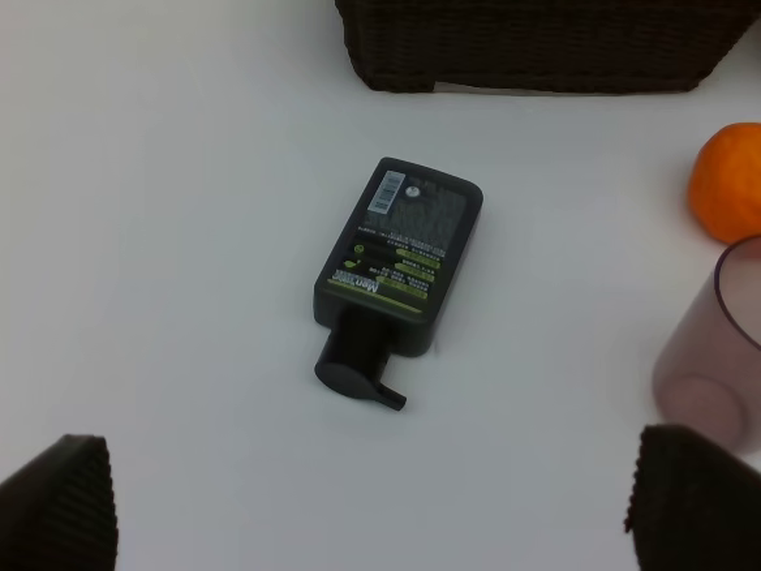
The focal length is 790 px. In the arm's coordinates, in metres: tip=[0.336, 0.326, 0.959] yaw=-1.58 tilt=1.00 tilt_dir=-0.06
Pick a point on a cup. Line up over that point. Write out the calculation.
Cup: pixel (714, 350)
Where the gripper would land: below the picture
Gap right in the picture ≈ 0.170 m
Gap up in the picture ≈ 0.119 m
Picture right, in the arm's axes = (cos(yaw), sin(yaw)) = (cos(-1.58), sin(-1.58)) = (-0.009, -1.000)
Picture up, in the arm's axes = (-sin(yaw), cos(yaw)) = (1.000, -0.009)
Move = gap right × picture right + gap up × picture up = 0.170 × (-0.009, -1.000) + 0.119 × (1.000, -0.009) = (0.117, -0.171) m
Goal = tip + move = (0.336, 0.326) + (0.117, -0.171) = (0.453, 0.155) m
Distance to move = √(0.117² + (-0.171)²) = 0.207 m
Already lined up (within 0.02 m)? 0.207 ≥ 0.02, so no
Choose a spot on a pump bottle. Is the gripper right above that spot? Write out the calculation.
Pump bottle: pixel (399, 260)
Where the gripper would land: below the picture
Gap right in the picture ≈ 0.040 m
Gap up in the picture ≈ 0.190 m
Picture right, in the arm's axes = (cos(yaw), sin(yaw)) = (cos(-1.58), sin(-1.58)) = (-0.009, -1.000)
Picture up, in the arm's axes = (-sin(yaw), cos(yaw)) = (1.000, -0.009)
Move = gap right × picture right + gap up × picture up = 0.040 × (-0.009, -1.000) + 0.190 × (1.000, -0.009) = (0.190, -0.042) m
Goal = tip + move = (0.336, 0.326) + (0.190, -0.042) = (0.526, 0.284) m
Distance to move = √(0.190² + (-0.042)²) = 0.195 m
Lined up (within 0.02 m)? 0.195 ≥ 0.02, so no
